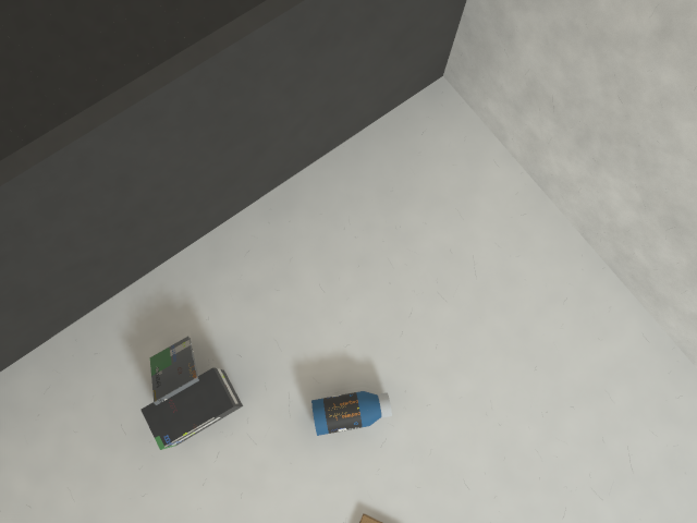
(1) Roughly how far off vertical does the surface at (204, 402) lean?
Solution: 90 degrees.
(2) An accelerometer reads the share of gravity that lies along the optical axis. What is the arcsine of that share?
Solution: 76 degrees.
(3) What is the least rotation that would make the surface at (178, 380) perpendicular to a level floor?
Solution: 43 degrees.
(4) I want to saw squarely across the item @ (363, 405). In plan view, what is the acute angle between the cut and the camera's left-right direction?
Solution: 77 degrees.
